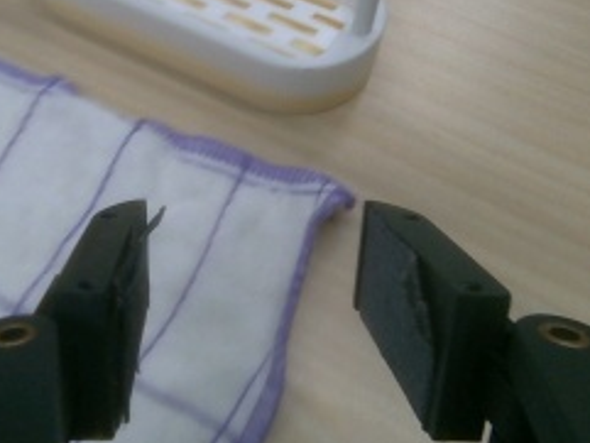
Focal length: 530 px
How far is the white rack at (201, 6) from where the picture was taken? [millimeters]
220 mm
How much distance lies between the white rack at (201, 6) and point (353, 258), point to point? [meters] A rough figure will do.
0.12 m
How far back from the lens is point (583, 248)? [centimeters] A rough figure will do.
19 cm
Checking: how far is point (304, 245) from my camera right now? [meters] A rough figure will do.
0.18 m
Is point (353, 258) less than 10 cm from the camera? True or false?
false
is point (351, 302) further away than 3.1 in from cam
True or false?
true
